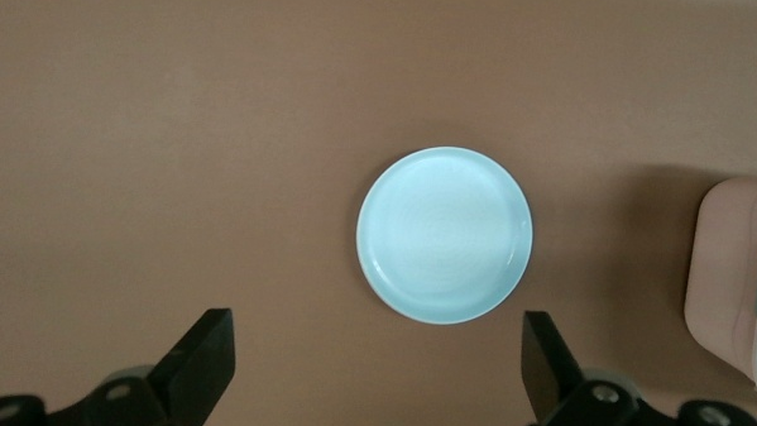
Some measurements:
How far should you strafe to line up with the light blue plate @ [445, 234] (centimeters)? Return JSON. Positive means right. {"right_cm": 5.0}
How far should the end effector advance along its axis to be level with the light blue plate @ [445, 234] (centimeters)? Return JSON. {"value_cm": 36.1}
